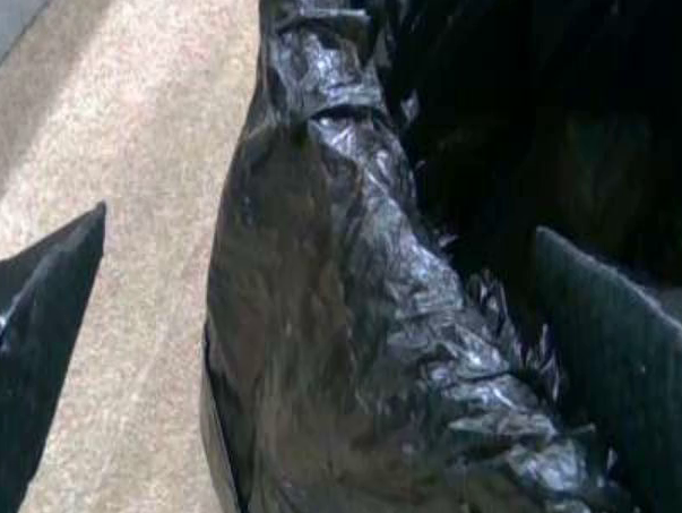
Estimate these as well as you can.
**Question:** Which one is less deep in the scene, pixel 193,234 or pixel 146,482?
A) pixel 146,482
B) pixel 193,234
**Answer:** A

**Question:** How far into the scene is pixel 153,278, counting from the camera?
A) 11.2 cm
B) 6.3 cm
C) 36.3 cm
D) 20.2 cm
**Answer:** C

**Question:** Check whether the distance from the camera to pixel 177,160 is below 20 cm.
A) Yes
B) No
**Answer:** B

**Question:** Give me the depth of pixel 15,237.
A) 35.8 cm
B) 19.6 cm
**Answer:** A

